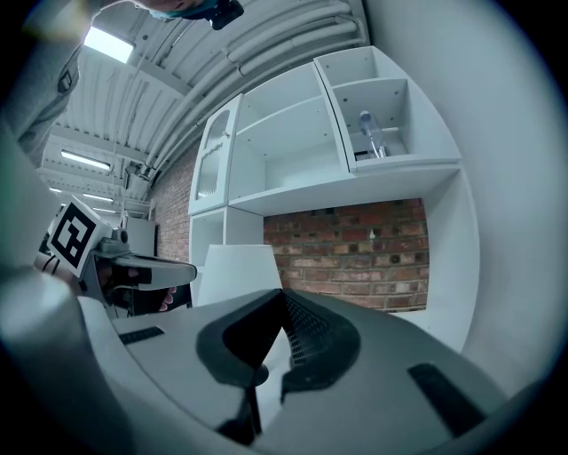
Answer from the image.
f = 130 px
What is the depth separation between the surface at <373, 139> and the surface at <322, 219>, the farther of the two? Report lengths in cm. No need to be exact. approx. 28 centimetres
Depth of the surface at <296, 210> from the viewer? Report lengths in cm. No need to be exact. approx. 56 centimetres
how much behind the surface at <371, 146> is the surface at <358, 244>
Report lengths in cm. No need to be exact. approx. 19 centimetres
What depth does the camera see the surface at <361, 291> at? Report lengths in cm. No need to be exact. approx. 49 centimetres
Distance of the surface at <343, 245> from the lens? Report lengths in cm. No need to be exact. approx. 55 centimetres
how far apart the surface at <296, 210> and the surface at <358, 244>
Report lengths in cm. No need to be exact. approx. 30 centimetres
